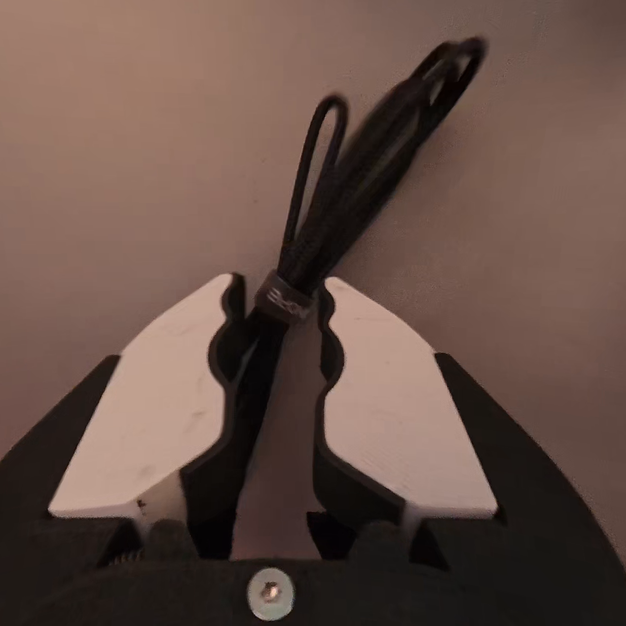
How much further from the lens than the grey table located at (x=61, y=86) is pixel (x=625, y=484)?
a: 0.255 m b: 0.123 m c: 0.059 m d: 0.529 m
c
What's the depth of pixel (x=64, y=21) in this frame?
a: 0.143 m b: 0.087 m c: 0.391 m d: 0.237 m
a
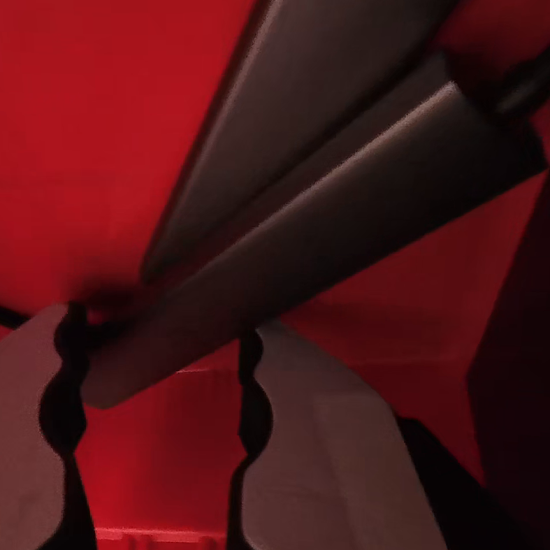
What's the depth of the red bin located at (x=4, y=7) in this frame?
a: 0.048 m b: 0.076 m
b
